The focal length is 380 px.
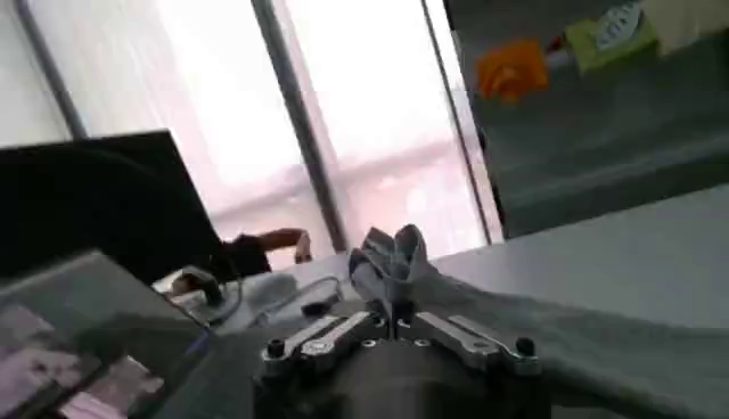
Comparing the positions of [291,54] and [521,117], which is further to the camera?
[291,54]

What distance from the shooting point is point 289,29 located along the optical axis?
1.730 m

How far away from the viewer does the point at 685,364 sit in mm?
271

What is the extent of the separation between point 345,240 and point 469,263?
4.399 feet

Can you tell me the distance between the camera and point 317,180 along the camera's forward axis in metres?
1.847

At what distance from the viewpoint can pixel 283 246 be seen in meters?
1.781

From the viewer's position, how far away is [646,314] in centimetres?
33.7

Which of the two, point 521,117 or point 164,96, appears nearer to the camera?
point 521,117

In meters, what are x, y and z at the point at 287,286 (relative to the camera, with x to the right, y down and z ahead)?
(-0.153, 0.142, 0.739)

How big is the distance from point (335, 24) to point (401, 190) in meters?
0.807

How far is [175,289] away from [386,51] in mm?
1312

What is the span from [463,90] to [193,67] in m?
1.459

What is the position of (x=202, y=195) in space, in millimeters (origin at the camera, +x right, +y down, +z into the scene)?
(-876, -101, 2007)

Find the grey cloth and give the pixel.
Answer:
(393, 256)

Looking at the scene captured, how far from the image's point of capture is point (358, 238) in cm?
187.7

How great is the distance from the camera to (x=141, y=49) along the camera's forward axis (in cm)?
188.5

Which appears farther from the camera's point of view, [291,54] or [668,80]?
[291,54]

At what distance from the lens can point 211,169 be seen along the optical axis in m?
1.964
